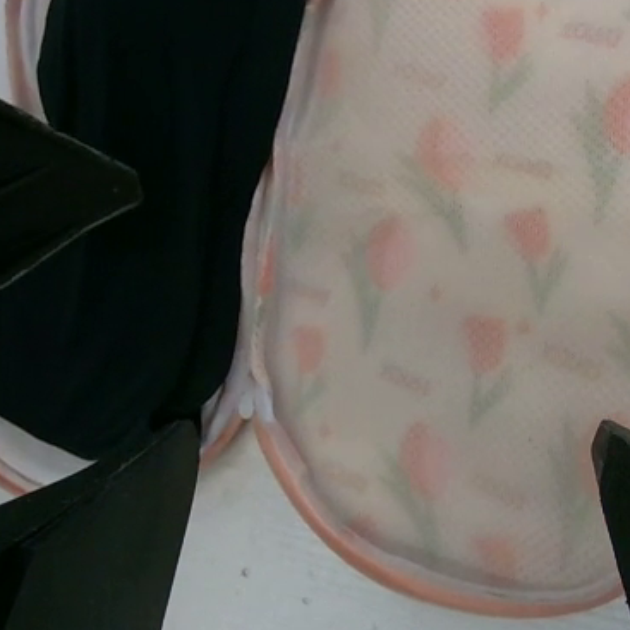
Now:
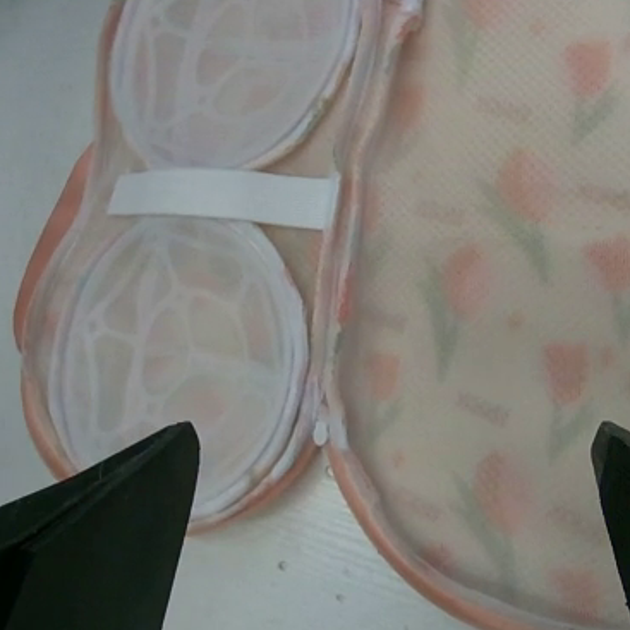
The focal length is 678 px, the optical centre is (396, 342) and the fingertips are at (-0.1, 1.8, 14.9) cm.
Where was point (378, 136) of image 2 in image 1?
[298, 105]
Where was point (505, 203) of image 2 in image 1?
[424, 173]
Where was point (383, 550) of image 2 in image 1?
[310, 519]
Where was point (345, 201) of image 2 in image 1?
[269, 176]
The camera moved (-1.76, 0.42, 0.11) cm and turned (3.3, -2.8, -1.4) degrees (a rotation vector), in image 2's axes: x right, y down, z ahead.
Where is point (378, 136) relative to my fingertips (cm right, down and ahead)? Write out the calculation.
Same point in image 1: (298, 105)
Lens distortion: small
Without the rotation = (298, 105) rotated by (-3.3, 2.8, 1.4) degrees = (338, 147)
Parallax in x = 338 - 378 = -40 px
Pixels from centre = 338 - 396 = -58 px
Depth = (focal length * move right - pixels from centre * move ahead) / parallax = (678 * (-1.76) - (-58) * 0.11) / (-40) = (-1193.28 - (-6.38)) / (-40) = -1186.9 / (-40) = 29.7 cm
Right of the camera = (x - centre x) * depth / focal length = (378 - 396) * 29.7 / 678 = -0.8 cm
Down from the camera = (y - centre y) * depth / focal length = (136 - 342) * 29.7 / 678 = -9.0 cm
From the fingertips = (right, down, depth) - fingertips = (-0.8, -9.0, 29.7) - (-0.1, 1.8, 14.9) = (-0.7, -10.8, 14.8) cm
Between the fingers? no
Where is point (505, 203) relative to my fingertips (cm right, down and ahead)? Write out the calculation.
Same point in image 1: (424, 173)
Lens distortion: small
Without the rotation = (424, 173) rotated by (-3.3, 2.8, 1.4) degrees = (460, 215)
Parallax in x = 460 - 505 = -45 px
Pixels from centre = 460 - 396 = 64 px
Depth = (focal length * move right - pixels from centre * move ahead) / parallax = (678 * (-1.76) - 64 * 0.11) / (-45) = (-1193.28 - 7.04) / (-45) = -1200.32 / (-45) = 26.7 cm
Right of the camera = (x - centre x) * depth / focal length = (505 - 396) * 26.7 / 678 = 4.3 cm
Down from the camera = (y - centre y) * depth / focal length = (203 - 342) * 26.7 / 678 = -5.5 cm
From the fingertips = (right, down, depth) - fingertips = (4.3, -5.5, 26.7) - (-0.1, 1.8, 14.9) = (4.4, -7.3, 11.8) cm
Between the fingers? no
